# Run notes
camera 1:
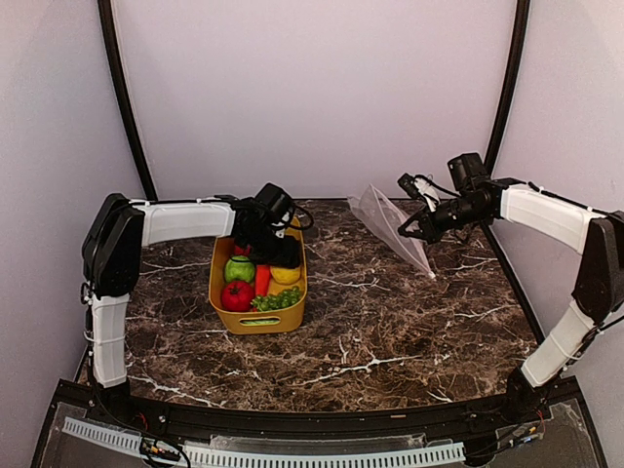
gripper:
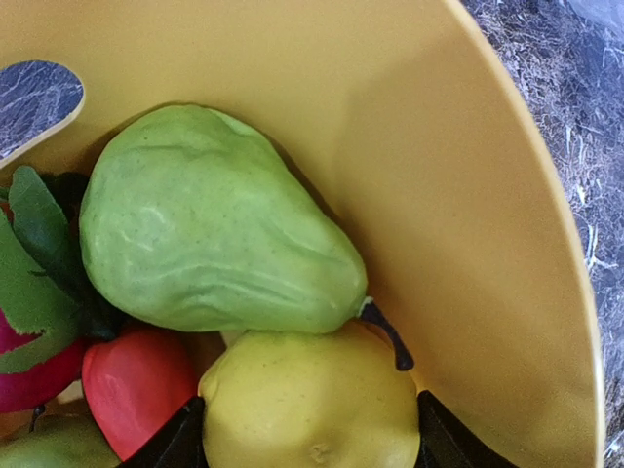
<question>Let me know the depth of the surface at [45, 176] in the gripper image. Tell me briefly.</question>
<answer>About 90 millimetres.</answer>
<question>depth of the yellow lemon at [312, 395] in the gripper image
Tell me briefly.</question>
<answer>74 millimetres or so.</answer>
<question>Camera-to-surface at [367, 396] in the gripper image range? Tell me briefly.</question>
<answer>77 millimetres from the camera.</answer>
